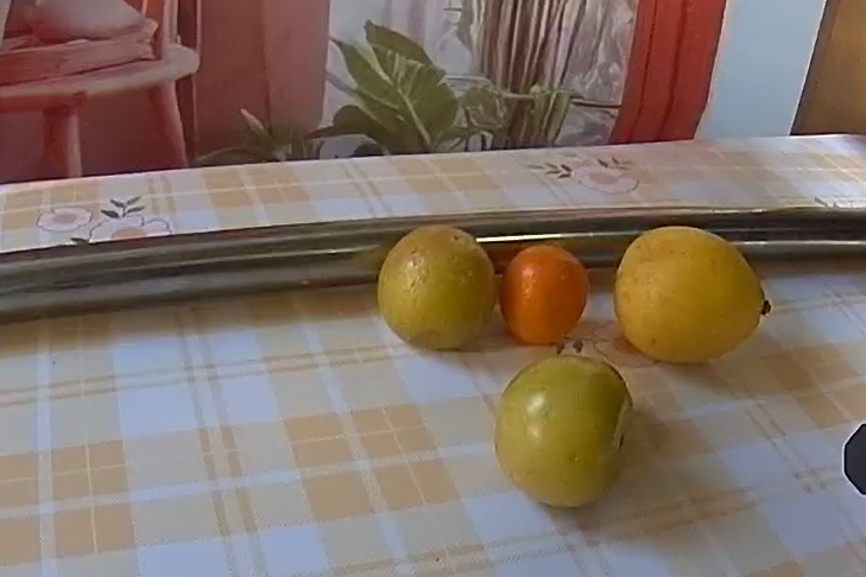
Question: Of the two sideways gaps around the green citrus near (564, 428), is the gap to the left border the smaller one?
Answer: No

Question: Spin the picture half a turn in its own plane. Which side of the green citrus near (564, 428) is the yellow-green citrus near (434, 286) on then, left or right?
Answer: Right

